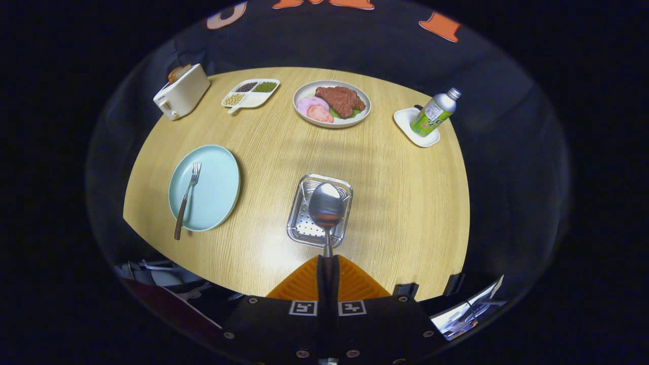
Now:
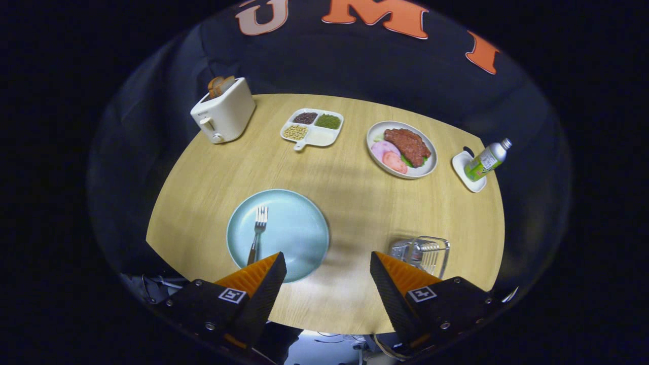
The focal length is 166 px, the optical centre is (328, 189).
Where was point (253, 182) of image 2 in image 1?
[194, 145]
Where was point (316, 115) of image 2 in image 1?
[256, 84]
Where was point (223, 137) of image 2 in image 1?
[178, 113]
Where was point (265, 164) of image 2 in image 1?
[206, 129]
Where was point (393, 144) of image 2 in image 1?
[323, 99]
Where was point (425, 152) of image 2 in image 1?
[357, 105]
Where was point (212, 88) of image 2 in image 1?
[171, 77]
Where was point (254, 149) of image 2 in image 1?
[200, 118]
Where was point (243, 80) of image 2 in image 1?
[198, 66]
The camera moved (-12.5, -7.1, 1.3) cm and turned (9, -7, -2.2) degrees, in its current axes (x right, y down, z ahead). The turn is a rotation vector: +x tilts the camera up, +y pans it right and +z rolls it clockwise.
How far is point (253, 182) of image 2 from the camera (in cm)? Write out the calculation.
Match in image 1: (194, 145)
Lens distortion: too large to triangulate
Depth ≈ 35.2 cm
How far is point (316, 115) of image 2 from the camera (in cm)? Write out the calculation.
Match in image 1: (256, 84)
Lens distortion: too large to triangulate
Depth ≈ 44.4 cm
